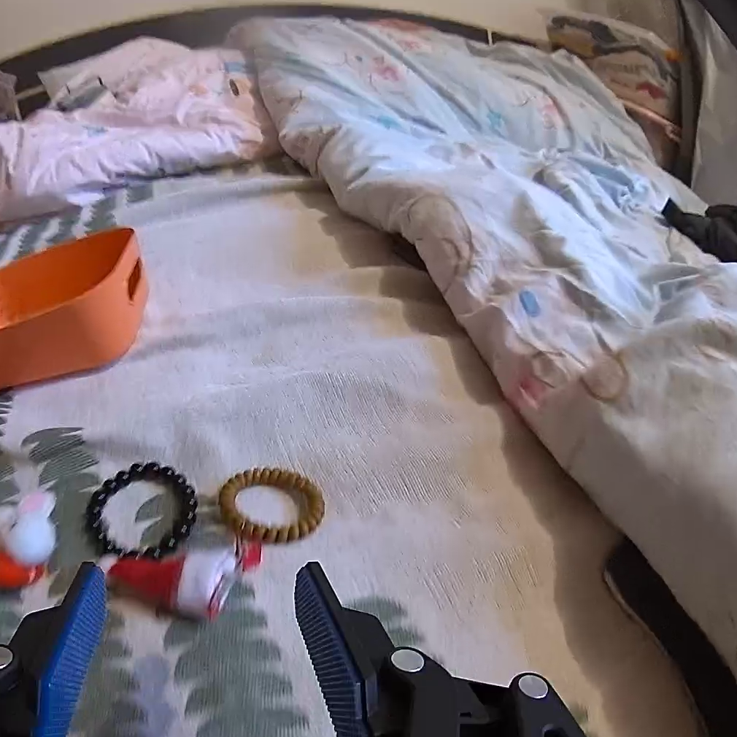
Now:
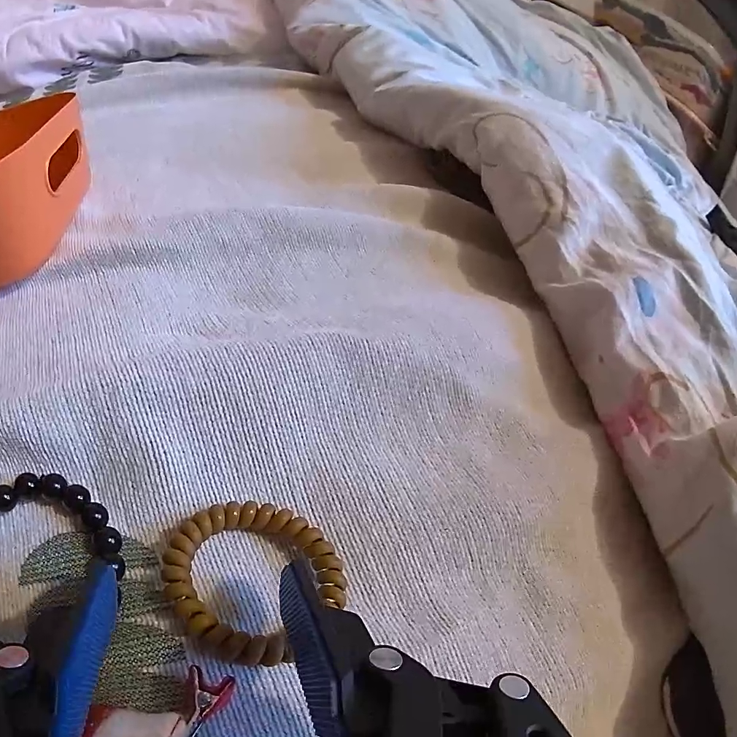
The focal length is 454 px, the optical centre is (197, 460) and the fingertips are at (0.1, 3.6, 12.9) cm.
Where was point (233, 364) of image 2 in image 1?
[252, 396]
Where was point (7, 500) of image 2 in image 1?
[125, 479]
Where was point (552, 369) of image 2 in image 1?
[469, 372]
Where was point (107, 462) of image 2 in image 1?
[184, 453]
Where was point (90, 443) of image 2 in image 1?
[174, 443]
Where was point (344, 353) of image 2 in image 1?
[316, 383]
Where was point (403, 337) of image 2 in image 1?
[354, 369]
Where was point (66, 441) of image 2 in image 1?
[160, 443]
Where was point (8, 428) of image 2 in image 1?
[125, 440]
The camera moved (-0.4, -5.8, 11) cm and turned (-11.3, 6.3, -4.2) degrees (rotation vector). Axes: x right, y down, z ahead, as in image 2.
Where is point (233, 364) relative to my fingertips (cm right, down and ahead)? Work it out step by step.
In image 1: (252, 396)
Lens distortion: small
With the camera's turn undone = (252, 396) rotated by (11.3, -6.3, 4.2) degrees = (211, 304)
Shift in y = 304 - 364 = -60 px
Pixels from centre = 304 - 460 = -156 px
Depth = (focal length × move down - pixels from centre × move ahead) / shift = (454 × (-5.8) - (-156) × 11) / (-60) = (-2633.2 - (-1716)) / (-60) = -917.2 / (-60) = 15.3 cm
Right of the camera = (x - centre x) × depth / focal length = (233 - 197) × 15.3 / 454 = 1.2 cm
Down from the camera = (y - centre y) × depth / focal length = (364 - 460) × 15.3 / 454 = -3.2 cm
Offset = (right, down, depth) - fingertips = (1.2, -3.2, 15.3) - (0.1, 3.6, 12.9) = (1.1, -6.8, 2.4) cm
Between the fingers? no
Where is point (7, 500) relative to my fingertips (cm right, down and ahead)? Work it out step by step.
In image 1: (125, 479)
Lens distortion: small
With the camera's turn undone = (125, 479) rotated by (11.3, -6.3, 4.2) degrees = (73, 381)
Shift in y = 381 - 500 = -119 px
Pixels from centre = 381 - 460 = -79 px
Depth = (focal length × move down - pixels from centre × move ahead) / shift = (454 × (-5.8) - (-79) × 11) / (-119) = (-2633.2 - (-869)) / (-119) = -1764.2 / (-119) = 14.8 cm
Right of the camera ≈ -6.6 cm
Down from the camera ≈ 1.4 cm
Offset = (right, down, depth) - fingertips = (-6.6, 1.4, 14.8) - (0.1, 3.6, 12.9) = (-6.7, -2.2, 1.9) cm
Between the fingers? no
